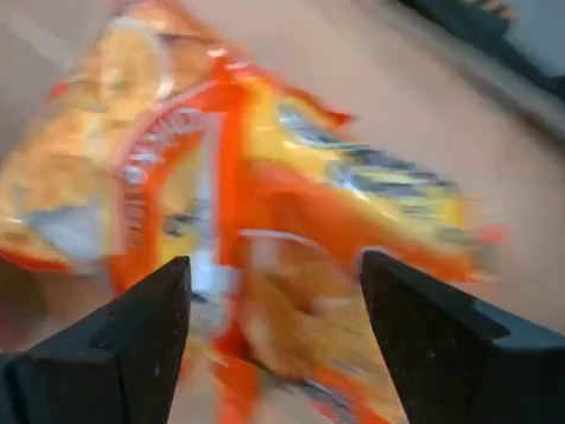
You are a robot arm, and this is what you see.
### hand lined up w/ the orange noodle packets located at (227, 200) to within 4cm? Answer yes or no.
yes

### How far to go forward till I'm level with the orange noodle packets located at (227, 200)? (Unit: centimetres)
4.6cm

